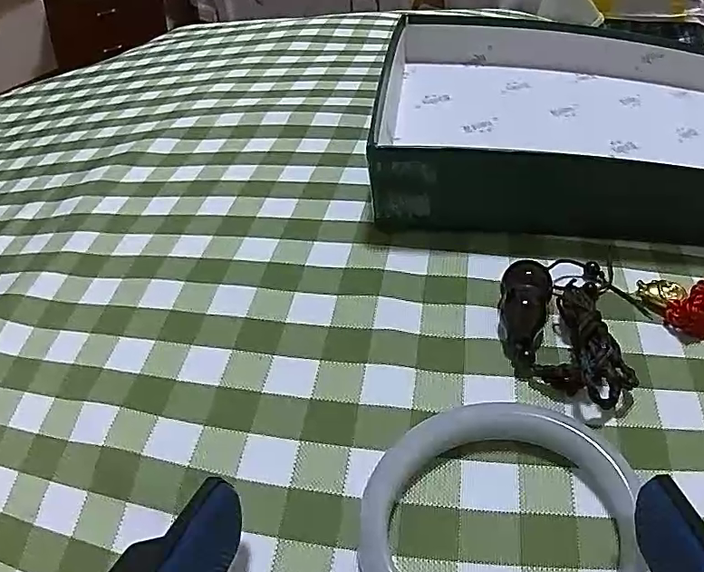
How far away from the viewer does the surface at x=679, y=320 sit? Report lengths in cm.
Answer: 15.6
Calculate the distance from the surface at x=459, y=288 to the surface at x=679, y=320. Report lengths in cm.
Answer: 7.3
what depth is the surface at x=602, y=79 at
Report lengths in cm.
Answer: 32.7
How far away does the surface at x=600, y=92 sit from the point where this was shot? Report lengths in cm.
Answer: 30.9
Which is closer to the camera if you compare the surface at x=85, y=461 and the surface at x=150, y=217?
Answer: surface at x=85, y=461
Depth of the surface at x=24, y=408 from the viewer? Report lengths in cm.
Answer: 15.5
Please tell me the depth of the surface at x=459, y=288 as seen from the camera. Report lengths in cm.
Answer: 18.0
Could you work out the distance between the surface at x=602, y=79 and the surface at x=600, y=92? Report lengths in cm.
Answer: 2.7
